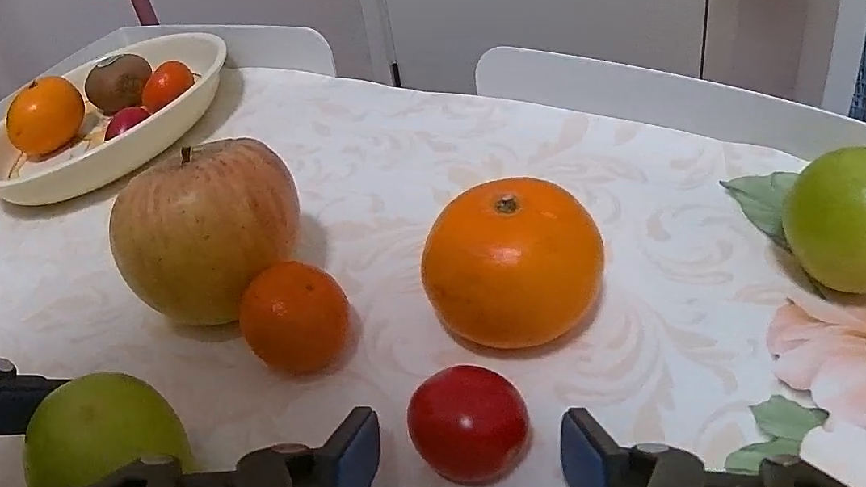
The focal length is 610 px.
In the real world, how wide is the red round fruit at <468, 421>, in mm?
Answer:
32
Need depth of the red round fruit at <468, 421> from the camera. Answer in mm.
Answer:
149
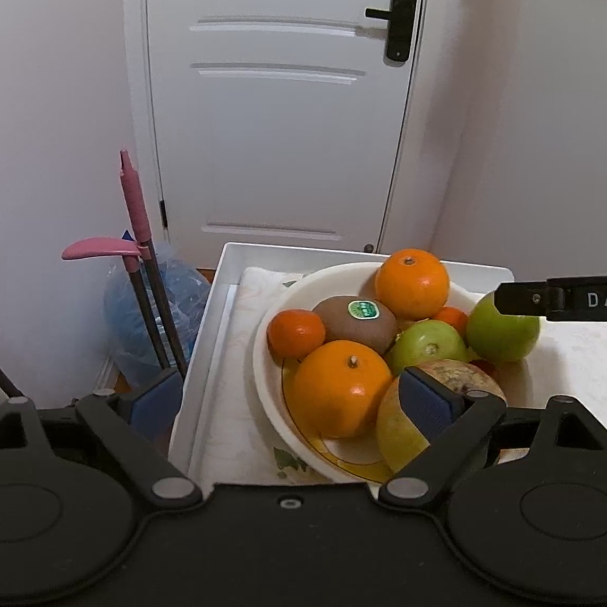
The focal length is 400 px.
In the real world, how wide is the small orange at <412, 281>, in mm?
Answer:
53
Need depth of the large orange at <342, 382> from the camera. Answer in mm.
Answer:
212
